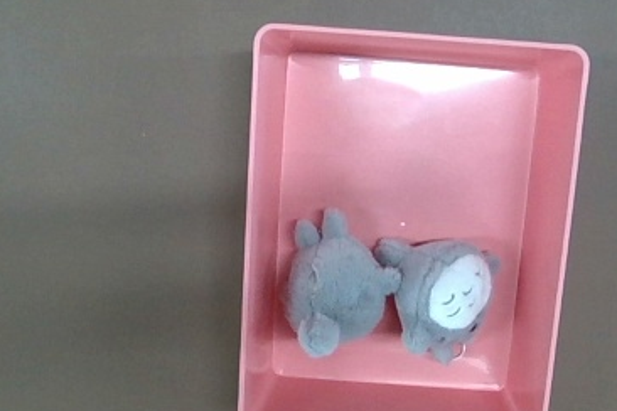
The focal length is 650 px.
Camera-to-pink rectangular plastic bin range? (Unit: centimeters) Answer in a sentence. It's 57.3 centimetres away.
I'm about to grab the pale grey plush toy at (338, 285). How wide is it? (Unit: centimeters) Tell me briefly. Somewhere near 8.7 centimetres.
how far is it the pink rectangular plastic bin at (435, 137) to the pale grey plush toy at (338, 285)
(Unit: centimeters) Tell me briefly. About 15.6 centimetres apart.
